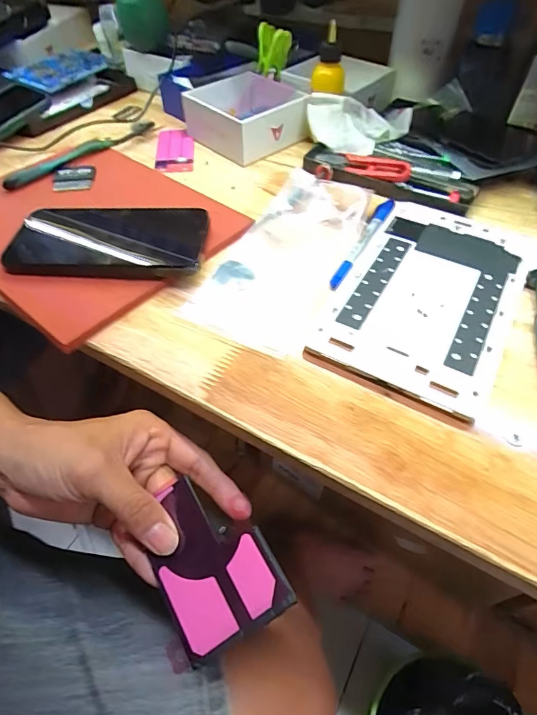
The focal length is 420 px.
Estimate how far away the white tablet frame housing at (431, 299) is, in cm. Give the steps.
Endpoints: (333, 292), (499, 364)
True size ≈ 13.9 cm
Size in pixels = √((499 − 333)² + (364 − 292)²) = 181 px
Distance from the camera = focal length × true size / size in pixels = 420 × 13.9 / 181 = 32.3 cm
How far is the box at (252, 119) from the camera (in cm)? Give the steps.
Endpoints: (184, 118), (306, 118)
True size ≈ 14.0 cm
Size in pixels = 306 − 184 = 122 px
Distance from the camera = focal length × true size / size in pixels = 420 × 14.0 / 122 = 48.2 cm
